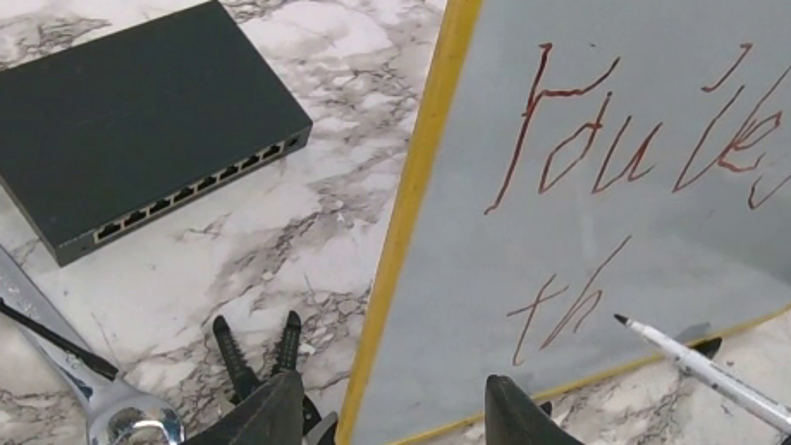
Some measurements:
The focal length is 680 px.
Based on the photo, the length of the black box at (105, 133) is estimated at 156 mm.
